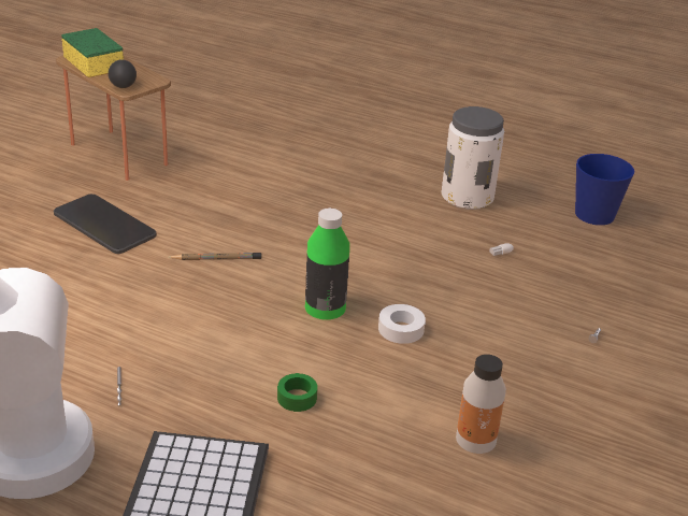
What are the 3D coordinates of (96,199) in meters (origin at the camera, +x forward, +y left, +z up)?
(1.561, 0.380, 0.090)

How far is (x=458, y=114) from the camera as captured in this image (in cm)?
156.5

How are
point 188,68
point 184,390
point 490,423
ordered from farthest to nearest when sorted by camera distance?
point 188,68
point 184,390
point 490,423

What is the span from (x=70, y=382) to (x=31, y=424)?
181 millimetres

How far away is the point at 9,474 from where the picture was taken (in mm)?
1046

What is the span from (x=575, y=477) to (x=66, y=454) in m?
0.556

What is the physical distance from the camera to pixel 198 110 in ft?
6.092

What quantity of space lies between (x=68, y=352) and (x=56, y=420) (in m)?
0.213

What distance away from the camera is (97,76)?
1.591 meters

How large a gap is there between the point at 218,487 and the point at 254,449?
6.6cm

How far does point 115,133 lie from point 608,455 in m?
1.019

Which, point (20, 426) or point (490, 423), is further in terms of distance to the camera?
point (490, 423)

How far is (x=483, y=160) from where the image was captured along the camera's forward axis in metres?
1.557

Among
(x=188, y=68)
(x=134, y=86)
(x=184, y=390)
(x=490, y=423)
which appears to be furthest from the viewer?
(x=188, y=68)

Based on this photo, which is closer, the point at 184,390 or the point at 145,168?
the point at 184,390

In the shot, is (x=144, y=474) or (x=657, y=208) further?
(x=657, y=208)

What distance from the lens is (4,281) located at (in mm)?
1010

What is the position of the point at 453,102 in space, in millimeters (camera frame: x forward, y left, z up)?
(1943, -208, 297)

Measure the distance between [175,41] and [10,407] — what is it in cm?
126.9

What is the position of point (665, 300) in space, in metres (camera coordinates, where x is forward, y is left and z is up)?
(1.430, -0.453, -0.060)

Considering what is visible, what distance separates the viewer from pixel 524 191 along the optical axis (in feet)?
5.473

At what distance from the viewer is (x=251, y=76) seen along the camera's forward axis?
1.993 metres

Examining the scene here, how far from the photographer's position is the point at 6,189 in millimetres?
1587
